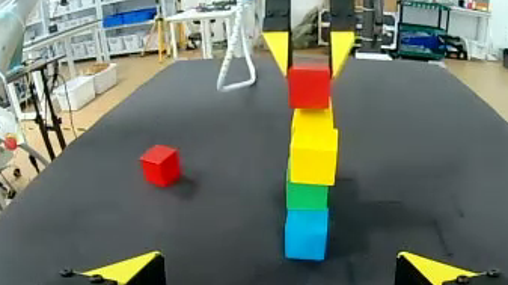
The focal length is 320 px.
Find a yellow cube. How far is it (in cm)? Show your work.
Pixel: (314, 150)
Opposite edges: (313, 130), (313, 183)
Size in the image = 183 - 130 = 53 px
Actual size ≈ 3.5 cm
Distance = focal length × actual size / size in the image = 320 × 3.5 / 53 = 21.1 cm
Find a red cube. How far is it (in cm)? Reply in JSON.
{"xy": [159, 163], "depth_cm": 29.8}
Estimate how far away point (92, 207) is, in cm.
27.9
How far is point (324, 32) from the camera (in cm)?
379.7
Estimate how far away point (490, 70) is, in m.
3.561
